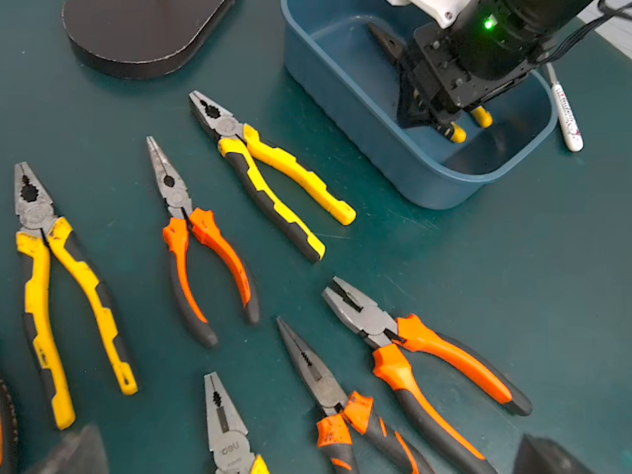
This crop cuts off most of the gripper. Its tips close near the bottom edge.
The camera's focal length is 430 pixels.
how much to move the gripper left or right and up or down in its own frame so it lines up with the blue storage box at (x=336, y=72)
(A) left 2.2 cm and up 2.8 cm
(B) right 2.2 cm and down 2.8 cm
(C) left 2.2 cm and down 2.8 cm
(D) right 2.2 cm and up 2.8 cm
D
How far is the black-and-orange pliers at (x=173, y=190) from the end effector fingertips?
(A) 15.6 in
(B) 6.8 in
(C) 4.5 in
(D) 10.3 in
D
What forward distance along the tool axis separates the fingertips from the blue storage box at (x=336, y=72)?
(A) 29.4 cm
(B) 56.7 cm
A
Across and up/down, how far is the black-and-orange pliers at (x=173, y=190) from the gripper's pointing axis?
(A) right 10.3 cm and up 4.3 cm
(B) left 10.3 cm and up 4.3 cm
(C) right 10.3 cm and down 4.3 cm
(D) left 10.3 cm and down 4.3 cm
D
